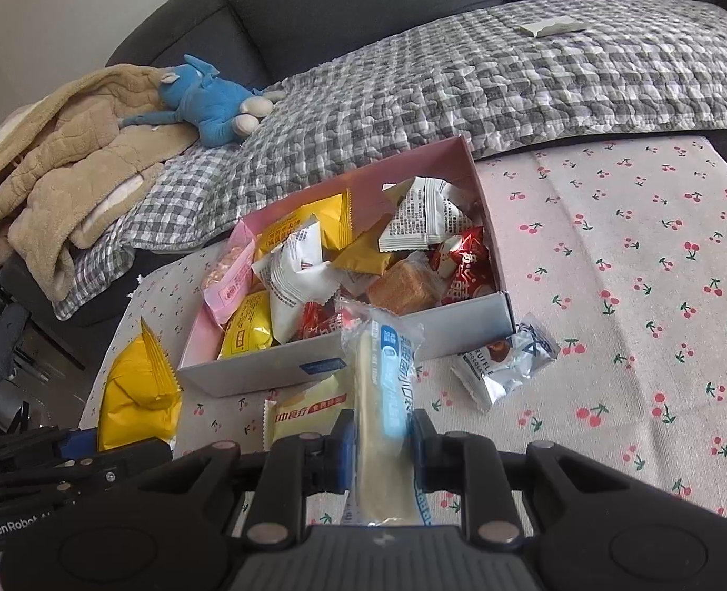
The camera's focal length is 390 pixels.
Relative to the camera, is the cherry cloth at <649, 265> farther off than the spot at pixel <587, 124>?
nope

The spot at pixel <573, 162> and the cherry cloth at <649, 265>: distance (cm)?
Estimated: 14.2 cm.

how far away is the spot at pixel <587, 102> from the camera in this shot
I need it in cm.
It's roughly 30.0 cm from the lens.

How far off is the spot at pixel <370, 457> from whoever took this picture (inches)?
Roughly 4.7 in.

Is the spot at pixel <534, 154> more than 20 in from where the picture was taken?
nope

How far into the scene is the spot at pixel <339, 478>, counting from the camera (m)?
About 0.095 m from the camera.

